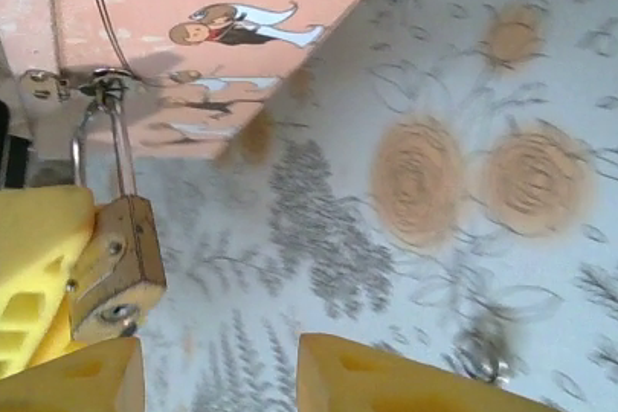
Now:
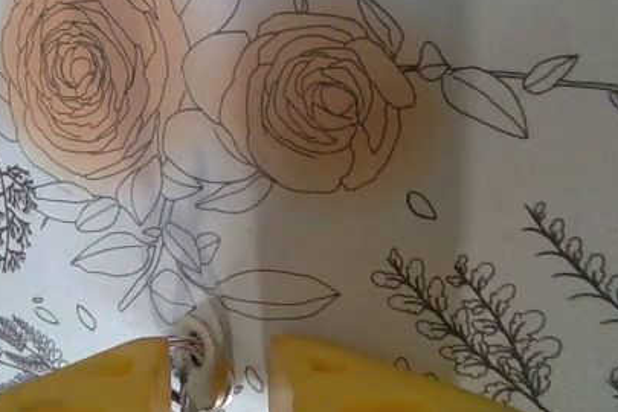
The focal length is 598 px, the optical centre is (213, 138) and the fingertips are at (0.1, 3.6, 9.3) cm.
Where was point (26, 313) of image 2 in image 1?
[389, 338]
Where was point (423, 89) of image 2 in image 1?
[582, 165]
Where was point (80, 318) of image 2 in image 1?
[419, 336]
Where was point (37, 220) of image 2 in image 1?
[393, 277]
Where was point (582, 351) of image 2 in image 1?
out of view
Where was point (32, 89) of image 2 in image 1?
[387, 200]
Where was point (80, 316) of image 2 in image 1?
[419, 335]
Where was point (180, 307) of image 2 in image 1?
[473, 320]
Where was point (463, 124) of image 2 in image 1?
[606, 182]
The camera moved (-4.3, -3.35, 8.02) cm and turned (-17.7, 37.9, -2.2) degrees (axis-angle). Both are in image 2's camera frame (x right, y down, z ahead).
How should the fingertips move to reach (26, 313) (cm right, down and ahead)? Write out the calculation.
Match in image 1: (389, 338)
Lens distortion: small
Without the rotation = (389, 338) rotated by (17.7, -37.9, 2.2) degrees = (-29, 142)
Parallax in y = 142 - 313 = -171 px
Pixels from centre = 142 - 138 = 4 px
Depth = (focal length * move down - pixels from centre * move ahead) / parallax = (598 * (-3.35) - 4 * 8.02) / (-171) = (-2003.3 - 32.08) / (-171) = -2035.38 / (-171) = 11.9 cm
Right of the camera = (x - centre x) * depth / focal length = (26 - 213) * 11.9 / 598 = -3.7 cm
Down from the camera = (y - centre y) * depth / focal length = (313 - 138) * 11.9 / 598 = 3.5 cm
Offset = (right, down, depth) - fingertips = (-3.7, 3.5, 11.9) - (0.1, 3.6, 9.3) = (-3.8, -0.1, 2.6) cm
Between the fingers? no
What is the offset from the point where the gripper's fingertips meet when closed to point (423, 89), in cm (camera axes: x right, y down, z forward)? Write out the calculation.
Match in image 1: (582, 165)
Lens distortion: small
Without the rotation = (582, 165) rotated by (17.7, -37.9, 2.2) degrees = (151, -15)
Parallax in x = 151 - 423 = -272 px
Pixels from centre = 151 - 213 = -62 px
Depth = (focal length * move right - pixels from centre * move ahead) / parallax = (598 * (-4.3) - (-62) * 8.02) / (-272) = (-2571.4 - (-497.24)) / (-272) = -2074.16 / (-272) = 7.6 cm
Right of the camera = (x - centre x) * depth / focal length = (423 - 213) * 7.6 / 598 = 2.7 cm
Down from the camera = (y - centre y) * depth / focal length = (89 - 138) * 7.6 / 598 = -0.6 cm
Offset = (right, down, depth) - fingertips = (2.7, -0.6, 7.6) - (0.1, 3.6, 9.3) = (2.6, -4.2, -1.7) cm
Between the fingers? no
